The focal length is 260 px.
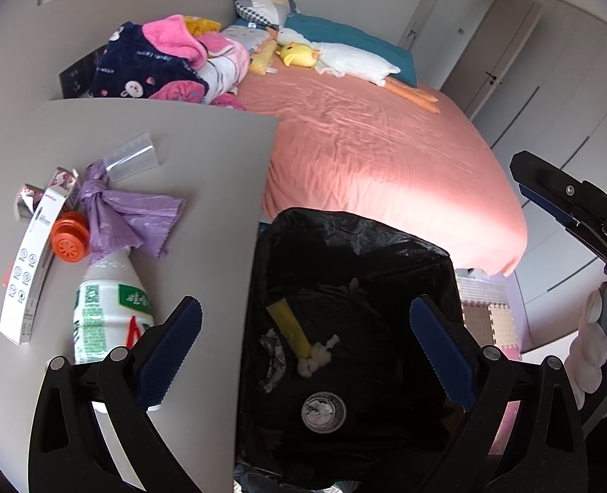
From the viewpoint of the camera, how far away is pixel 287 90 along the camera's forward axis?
932 millimetres

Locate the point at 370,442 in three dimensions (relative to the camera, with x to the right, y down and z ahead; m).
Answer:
(0.125, 0.380, 0.374)

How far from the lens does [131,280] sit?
15.4cm

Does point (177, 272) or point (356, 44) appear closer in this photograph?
point (177, 272)

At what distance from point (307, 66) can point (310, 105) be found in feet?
1.461

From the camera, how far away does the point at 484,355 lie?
0.202 feet

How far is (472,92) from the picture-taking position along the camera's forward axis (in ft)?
6.218

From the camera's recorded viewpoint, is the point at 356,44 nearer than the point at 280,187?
No

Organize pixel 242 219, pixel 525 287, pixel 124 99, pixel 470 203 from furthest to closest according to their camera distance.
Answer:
1. pixel 525 287
2. pixel 470 203
3. pixel 124 99
4. pixel 242 219

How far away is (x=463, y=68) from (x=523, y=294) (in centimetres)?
253.9

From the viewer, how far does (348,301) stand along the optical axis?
53.2 centimetres

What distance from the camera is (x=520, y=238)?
0.994 metres

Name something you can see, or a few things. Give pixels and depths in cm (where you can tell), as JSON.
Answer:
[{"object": "white plastic bottle", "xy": [107, 309], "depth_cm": 13.0}, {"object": "bin", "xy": [350, 234], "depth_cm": 40.0}, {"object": "long white carton", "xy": [30, 268]}, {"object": "clear tapered cup", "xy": [134, 158]}, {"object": "long yellow wrapper", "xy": [288, 328], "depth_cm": 47.2}, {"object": "bed", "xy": [373, 146], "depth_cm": 88.7}]

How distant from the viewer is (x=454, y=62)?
9.084 ft

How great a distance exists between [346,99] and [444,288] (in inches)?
39.34

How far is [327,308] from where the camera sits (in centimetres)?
51.5

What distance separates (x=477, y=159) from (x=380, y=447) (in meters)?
1.432

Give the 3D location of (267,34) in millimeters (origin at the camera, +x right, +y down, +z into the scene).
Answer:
(-217, -1228, 1110)
